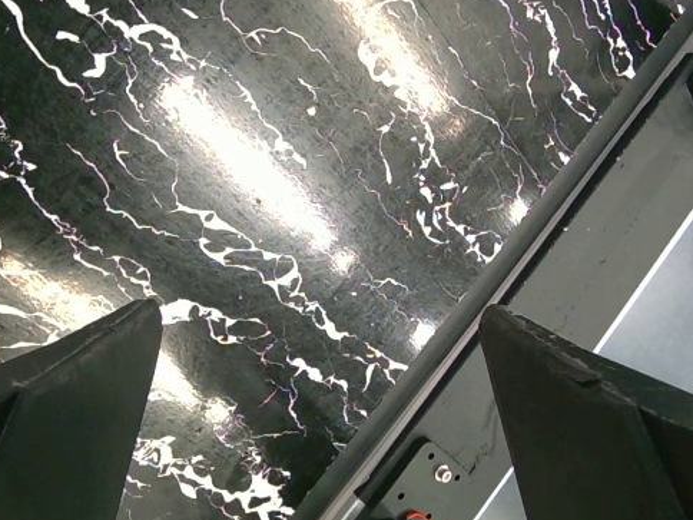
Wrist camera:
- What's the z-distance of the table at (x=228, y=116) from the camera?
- about 34.3 centimeters
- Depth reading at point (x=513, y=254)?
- about 47.7 centimeters
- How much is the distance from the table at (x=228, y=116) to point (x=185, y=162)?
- about 3.9 centimeters
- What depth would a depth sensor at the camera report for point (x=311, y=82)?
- about 36.4 centimeters
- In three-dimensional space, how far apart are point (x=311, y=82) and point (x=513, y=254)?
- about 22.9 centimeters
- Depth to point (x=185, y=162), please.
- about 33.6 centimeters
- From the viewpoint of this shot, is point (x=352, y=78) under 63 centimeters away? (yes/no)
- yes
